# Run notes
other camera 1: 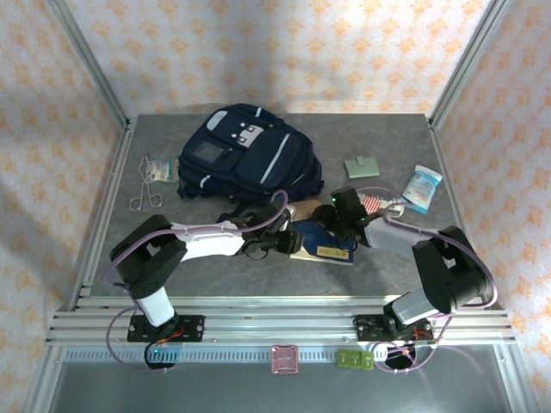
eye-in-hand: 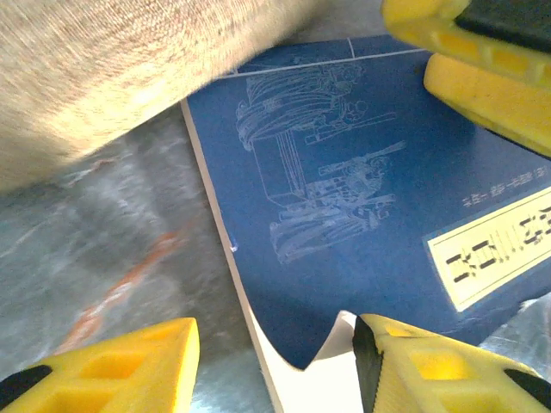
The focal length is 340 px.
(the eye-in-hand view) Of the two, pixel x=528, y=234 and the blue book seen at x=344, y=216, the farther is pixel x=528, y=234.
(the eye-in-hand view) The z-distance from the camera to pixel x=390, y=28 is 9 centimeters.
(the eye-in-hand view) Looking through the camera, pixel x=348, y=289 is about 12 centimeters away.
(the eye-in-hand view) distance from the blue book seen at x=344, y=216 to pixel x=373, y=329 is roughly 5 centimeters
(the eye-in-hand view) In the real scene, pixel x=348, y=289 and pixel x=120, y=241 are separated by 8 centimeters, point to point.
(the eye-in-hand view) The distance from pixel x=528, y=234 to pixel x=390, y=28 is 12 centimeters.
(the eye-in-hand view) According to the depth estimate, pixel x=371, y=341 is 8 centimeters from the camera.
